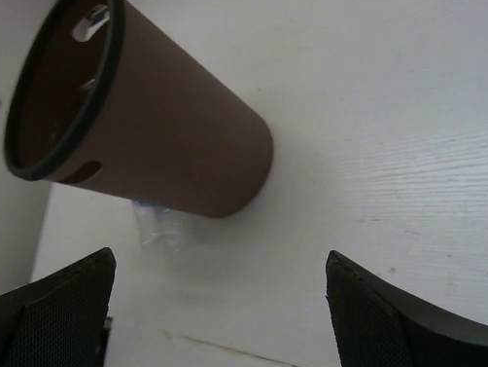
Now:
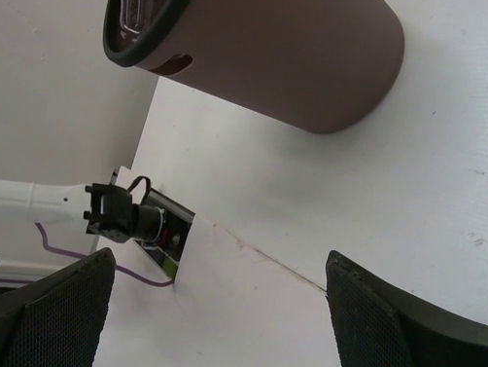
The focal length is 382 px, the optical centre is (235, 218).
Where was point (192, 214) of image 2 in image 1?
[110, 319]
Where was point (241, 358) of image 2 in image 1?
out of view
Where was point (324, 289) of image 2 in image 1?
[260, 358]
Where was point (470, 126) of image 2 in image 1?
[342, 187]
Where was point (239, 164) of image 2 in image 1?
[150, 259]
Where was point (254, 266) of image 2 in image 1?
[186, 355]
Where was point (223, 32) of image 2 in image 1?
[129, 138]
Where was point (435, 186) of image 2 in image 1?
[330, 239]
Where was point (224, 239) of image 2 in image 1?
[148, 338]
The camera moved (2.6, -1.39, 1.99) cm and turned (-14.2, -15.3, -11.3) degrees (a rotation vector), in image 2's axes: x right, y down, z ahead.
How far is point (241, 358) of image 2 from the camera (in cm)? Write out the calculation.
In image 1: out of view, so can't triangulate
Depth ≈ 48.8 cm
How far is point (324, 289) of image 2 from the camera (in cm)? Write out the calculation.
In image 1: (260, 358)
Lens distortion: small
With the camera's turn undone = (260, 358) rotated by (14.2, 15.3, 11.3) degrees = (343, 274)
Parallax in x = 343 − 324 = 19 px
Pixels from centre = 343 − 235 = 108 px
Depth = (focal length × move right − pixels from centre × move ahead) ÷ parallax = (382 × 2.6 − 108 × 1.99) ÷ 19 = (993.2 − 214.92) ÷ 19 = 778.28 ÷ 19 = 41.0 cm
